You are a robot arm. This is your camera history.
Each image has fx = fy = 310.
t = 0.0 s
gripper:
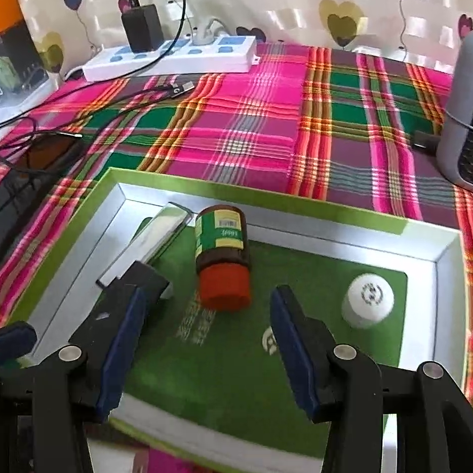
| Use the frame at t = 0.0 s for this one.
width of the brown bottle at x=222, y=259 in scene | 1.1 in |
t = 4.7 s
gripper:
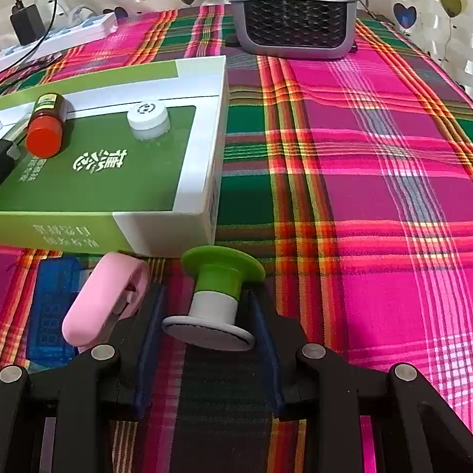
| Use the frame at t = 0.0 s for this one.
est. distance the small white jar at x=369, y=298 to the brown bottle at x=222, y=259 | 3.2 in |
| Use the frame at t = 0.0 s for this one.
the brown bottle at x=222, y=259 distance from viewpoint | 6.3 in |
